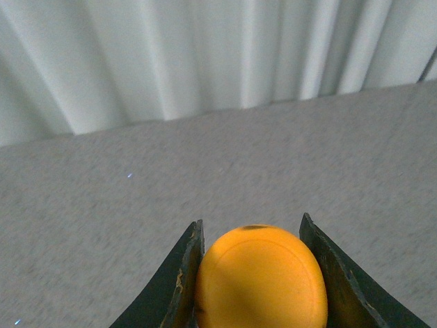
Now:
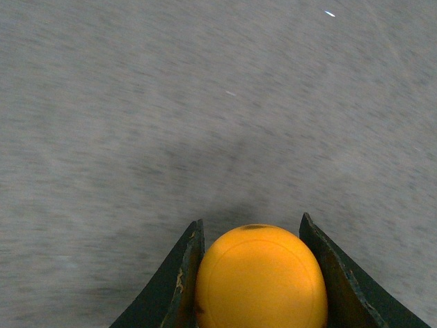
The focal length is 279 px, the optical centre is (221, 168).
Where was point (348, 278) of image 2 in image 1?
on the gripper
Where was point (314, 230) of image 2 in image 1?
on the gripper
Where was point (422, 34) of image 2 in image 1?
out of view
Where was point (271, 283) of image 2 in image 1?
moved
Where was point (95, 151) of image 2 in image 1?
[359, 205]
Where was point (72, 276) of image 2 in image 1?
[375, 258]
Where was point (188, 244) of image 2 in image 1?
on the gripper
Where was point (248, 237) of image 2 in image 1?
moved
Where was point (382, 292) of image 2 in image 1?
on the gripper
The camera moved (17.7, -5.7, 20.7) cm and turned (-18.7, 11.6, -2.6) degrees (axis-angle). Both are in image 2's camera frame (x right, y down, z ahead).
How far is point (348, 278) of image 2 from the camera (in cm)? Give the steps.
In image 1: it moves with the camera, so can't triangulate
Estimated depth ≈ 7.0 cm
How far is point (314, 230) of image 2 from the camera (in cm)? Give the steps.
In image 1: it moves with the camera, so can't triangulate
Estimated depth ≈ 8.8 cm
